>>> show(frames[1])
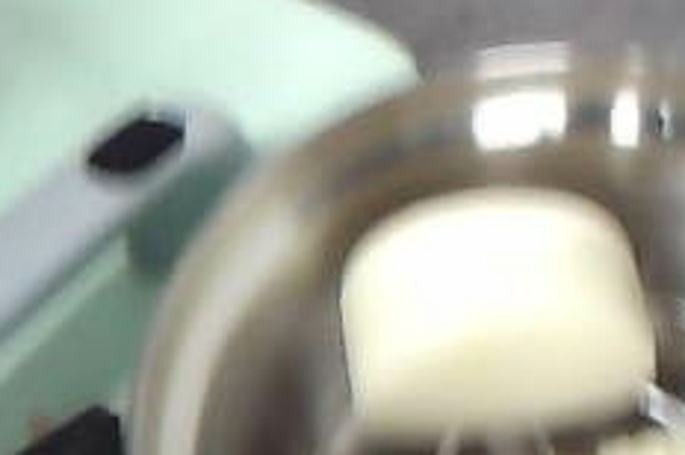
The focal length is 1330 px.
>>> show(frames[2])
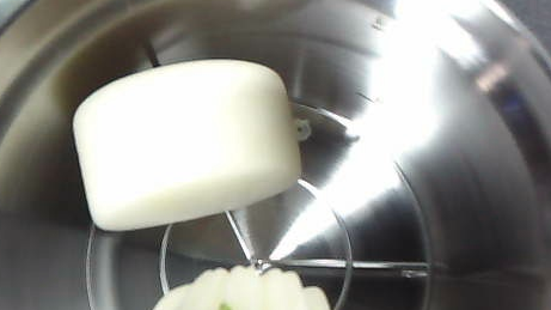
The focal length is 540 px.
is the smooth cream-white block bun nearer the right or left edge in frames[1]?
Right
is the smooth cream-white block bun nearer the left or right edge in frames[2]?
Left
